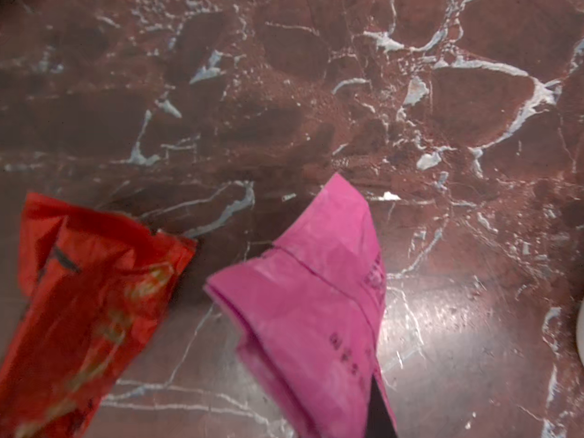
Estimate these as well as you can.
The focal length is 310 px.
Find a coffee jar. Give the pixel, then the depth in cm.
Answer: Not in view
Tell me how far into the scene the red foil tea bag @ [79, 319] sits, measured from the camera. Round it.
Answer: 12 centimetres
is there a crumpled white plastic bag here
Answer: No
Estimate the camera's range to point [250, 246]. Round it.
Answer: 14 centimetres
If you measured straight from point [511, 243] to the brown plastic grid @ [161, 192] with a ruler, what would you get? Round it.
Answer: No brown plastic grid in view
